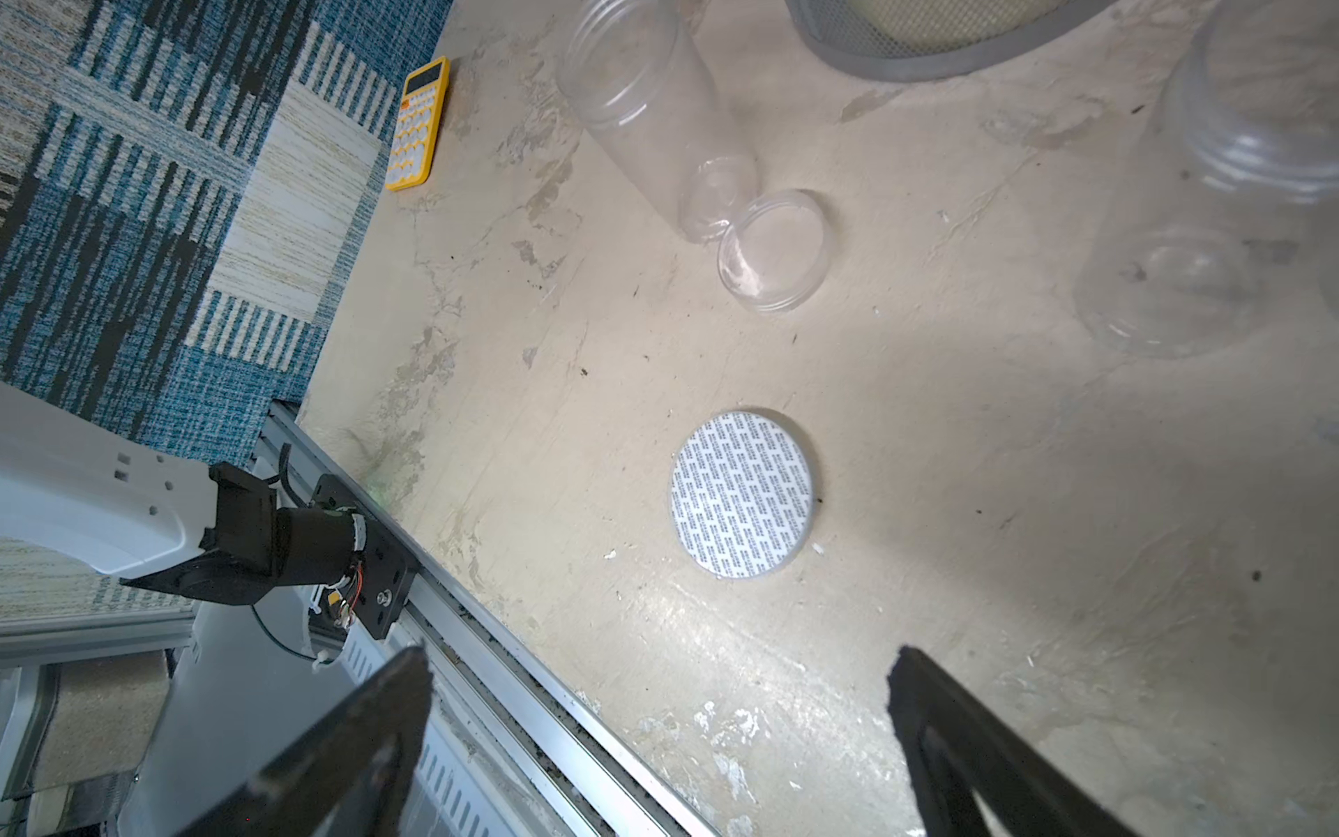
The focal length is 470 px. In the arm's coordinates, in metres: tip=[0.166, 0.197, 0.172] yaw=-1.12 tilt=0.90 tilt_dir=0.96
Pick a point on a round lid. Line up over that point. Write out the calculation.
Round lid: pixel (741, 486)
Going straight down, the gripper lands at: (839, 617)
Offset right in the picture ≈ -0.044 m
Offset up in the picture ≈ 0.061 m
Picture right, in the arm's axes = (cos(yaw), sin(yaw)) = (cos(-1.12), sin(-1.12)) = (0.436, -0.900)
Picture up, in the arm's axes = (-sin(yaw), cos(yaw)) = (0.900, 0.436)
Move = offset right × picture right + offset up × picture up = -0.044 × (0.436, -0.900) + 0.061 × (0.900, 0.436) = (0.036, 0.066) m
Target = tip + move = (0.166, 0.197) + (0.036, 0.066) = (0.202, 0.263) m
Length of the move = √(0.036² + 0.066²) = 0.075 m
Lined up before moving (within 0.02 m)? 0.075 ≥ 0.02, so no
